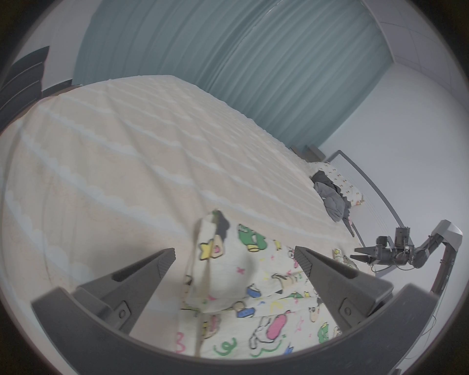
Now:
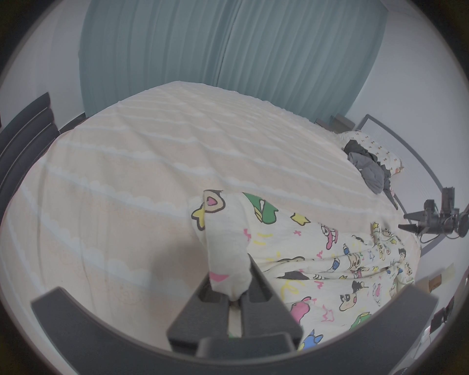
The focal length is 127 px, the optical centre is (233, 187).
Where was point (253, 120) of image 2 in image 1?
[236, 136]
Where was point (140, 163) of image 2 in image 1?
[118, 157]
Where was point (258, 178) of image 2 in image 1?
[234, 196]
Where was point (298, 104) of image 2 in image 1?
[279, 128]
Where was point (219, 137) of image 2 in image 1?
[202, 147]
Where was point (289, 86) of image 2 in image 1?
[275, 110]
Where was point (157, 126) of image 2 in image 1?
[142, 120]
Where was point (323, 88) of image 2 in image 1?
[305, 119]
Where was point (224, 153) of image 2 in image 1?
[204, 165]
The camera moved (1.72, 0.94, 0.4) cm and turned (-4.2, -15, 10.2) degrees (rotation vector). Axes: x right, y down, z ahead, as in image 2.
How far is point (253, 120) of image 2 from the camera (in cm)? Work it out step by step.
Match in image 1: (236, 136)
Lens distortion: too large to triangulate
Estimated depth ≈ 43.3 cm
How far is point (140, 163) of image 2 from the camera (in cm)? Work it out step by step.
Match in image 1: (118, 157)
Lens distortion: too large to triangulate
Estimated depth ≈ 16.3 cm
